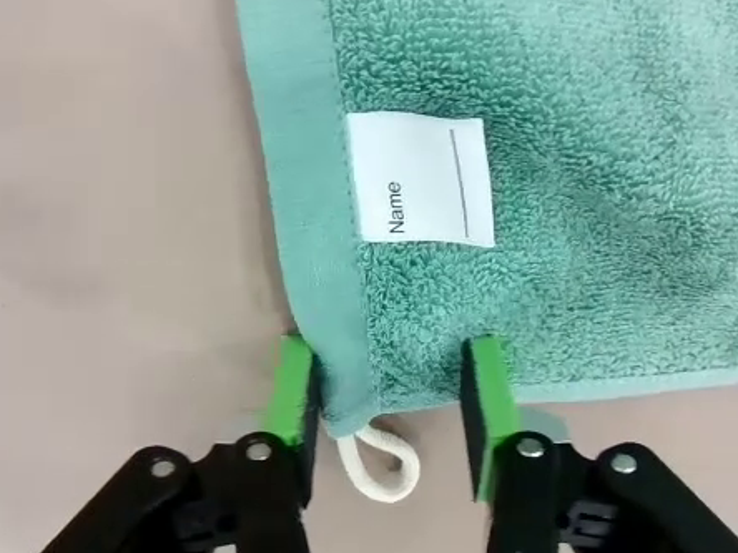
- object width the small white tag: 3 cm
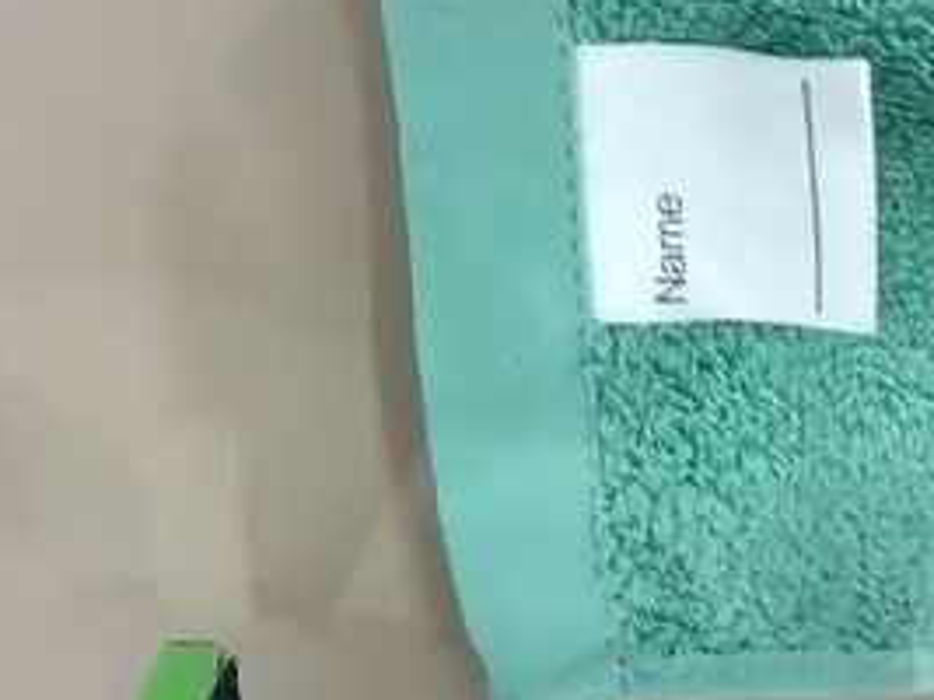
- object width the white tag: 3 cm
